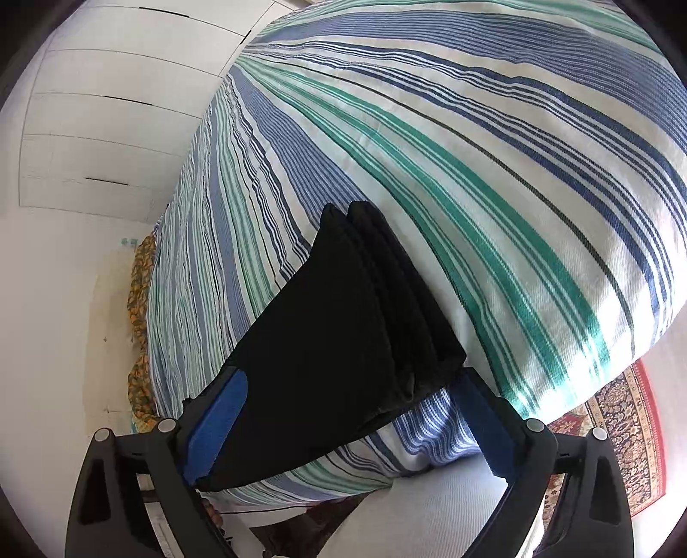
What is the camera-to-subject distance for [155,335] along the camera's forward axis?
980mm

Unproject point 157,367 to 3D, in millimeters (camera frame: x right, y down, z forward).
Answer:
(-837, 322, 917)

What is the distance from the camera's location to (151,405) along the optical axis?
0.867m

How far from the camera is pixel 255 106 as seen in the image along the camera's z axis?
1.333 feet

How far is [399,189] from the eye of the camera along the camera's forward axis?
154 mm

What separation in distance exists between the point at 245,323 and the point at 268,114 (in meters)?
0.331

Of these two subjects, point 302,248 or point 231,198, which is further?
point 231,198

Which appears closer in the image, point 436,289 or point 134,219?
point 436,289

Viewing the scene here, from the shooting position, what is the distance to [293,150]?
0.266 m

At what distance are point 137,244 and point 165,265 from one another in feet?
3.966

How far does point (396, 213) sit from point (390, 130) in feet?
0.231

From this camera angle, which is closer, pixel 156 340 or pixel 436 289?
pixel 436 289

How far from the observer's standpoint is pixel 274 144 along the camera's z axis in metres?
0.310

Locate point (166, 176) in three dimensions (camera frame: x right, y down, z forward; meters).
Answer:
(-1.639, -1.079, 1.803)

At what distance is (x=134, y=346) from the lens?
1.159 meters

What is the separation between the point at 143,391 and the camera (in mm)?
900

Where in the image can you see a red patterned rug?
(618, 434)

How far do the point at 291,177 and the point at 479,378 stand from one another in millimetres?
256
